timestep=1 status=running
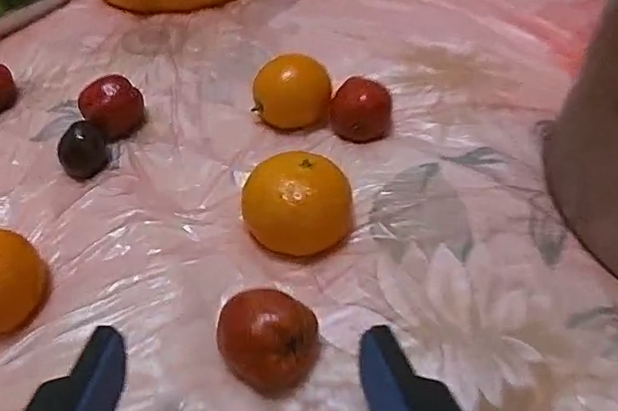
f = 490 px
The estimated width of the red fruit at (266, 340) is 35 mm.
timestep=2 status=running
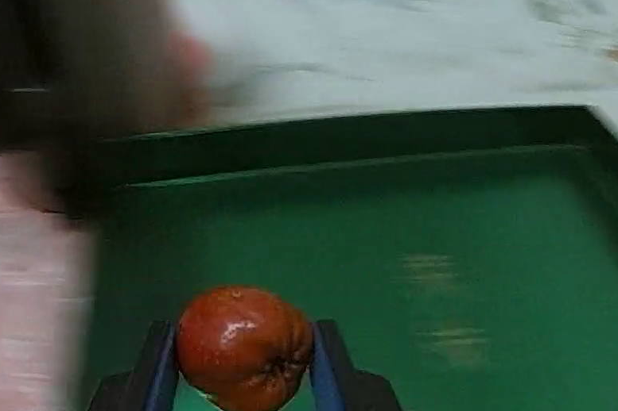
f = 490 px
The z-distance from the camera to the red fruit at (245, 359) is 100 mm.
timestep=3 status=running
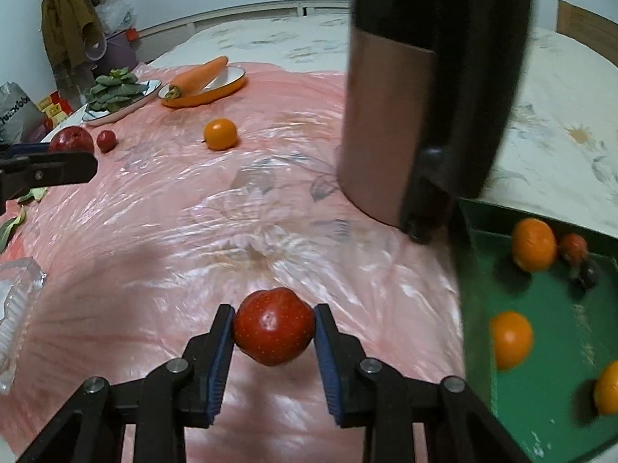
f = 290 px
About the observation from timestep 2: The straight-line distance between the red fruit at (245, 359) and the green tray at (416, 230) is 155 mm.
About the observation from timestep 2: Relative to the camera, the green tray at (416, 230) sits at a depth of 229 mm.
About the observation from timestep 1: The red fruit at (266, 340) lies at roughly 145 mm from the camera.
